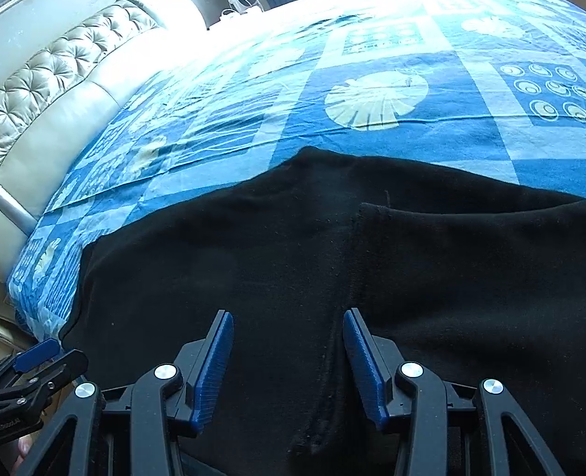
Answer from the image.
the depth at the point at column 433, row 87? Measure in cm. 25.5
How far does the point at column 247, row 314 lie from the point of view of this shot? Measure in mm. 164
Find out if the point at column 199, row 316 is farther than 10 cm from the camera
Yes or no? yes
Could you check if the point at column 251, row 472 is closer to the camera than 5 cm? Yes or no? no
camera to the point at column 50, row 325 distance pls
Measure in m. 0.306
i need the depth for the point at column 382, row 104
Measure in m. 0.267
